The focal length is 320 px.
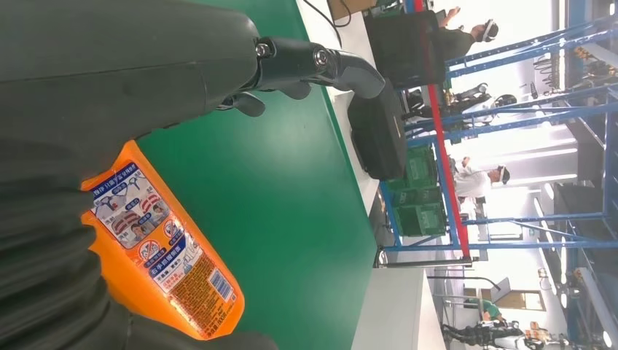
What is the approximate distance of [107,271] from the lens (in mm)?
220
